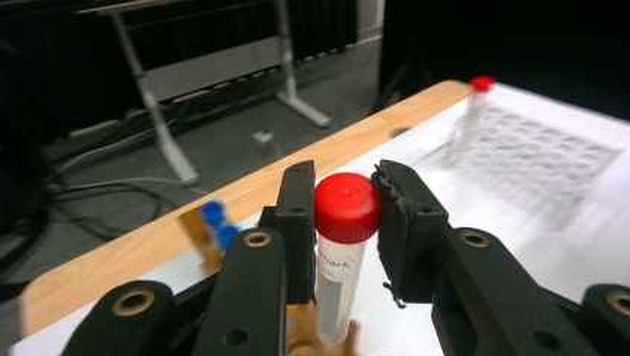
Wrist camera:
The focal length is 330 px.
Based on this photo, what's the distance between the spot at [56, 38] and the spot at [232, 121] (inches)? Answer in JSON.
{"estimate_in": 35.3}

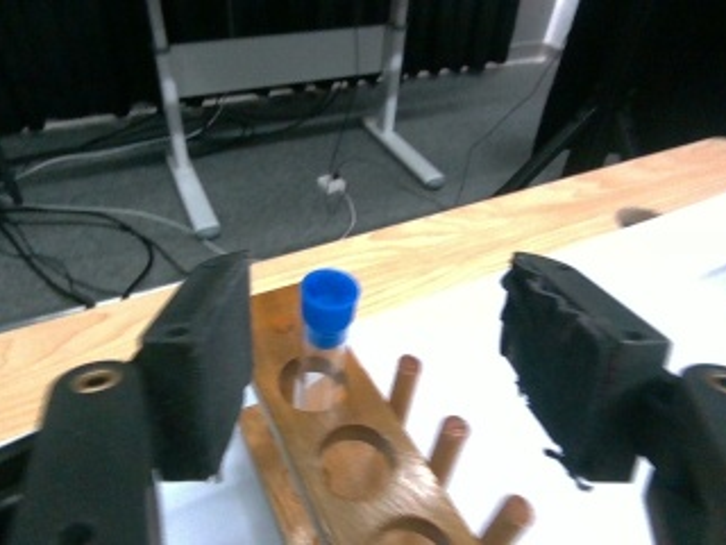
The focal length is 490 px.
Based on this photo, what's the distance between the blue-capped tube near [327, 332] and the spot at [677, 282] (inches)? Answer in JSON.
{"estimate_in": 12.2}

